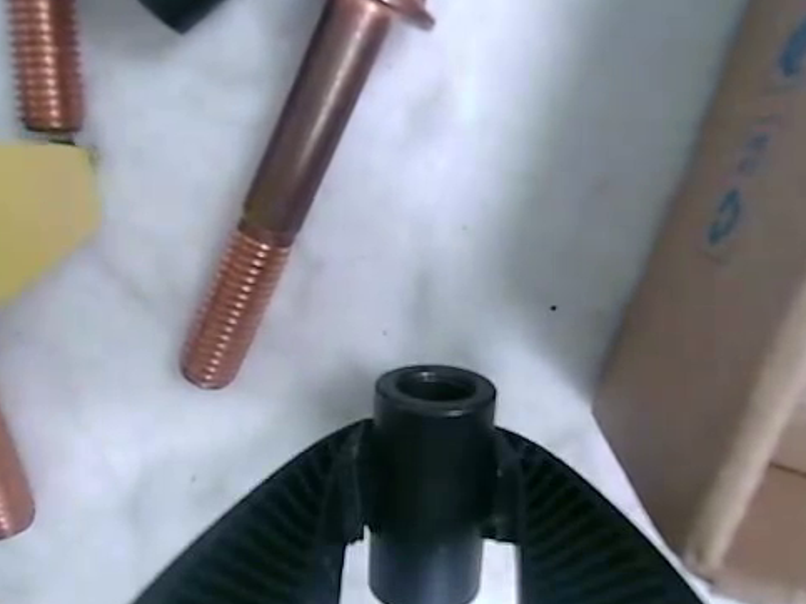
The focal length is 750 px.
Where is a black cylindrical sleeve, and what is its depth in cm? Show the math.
Location: (428, 518)
Edge pixels: (372, 490), (491, 490)
Span in pixels = 491 − 372 = 119 px
Actual span ≈ 1.9 cm
Depth = focal length × actual span ÷ span in pixels = 750 × 1.9 ÷ 119 = 12.0 cm
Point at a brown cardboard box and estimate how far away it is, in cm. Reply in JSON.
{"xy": [783, 232], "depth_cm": 9.0}
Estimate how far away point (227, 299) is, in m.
0.126
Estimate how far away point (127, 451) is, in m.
0.139
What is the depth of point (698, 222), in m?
0.116
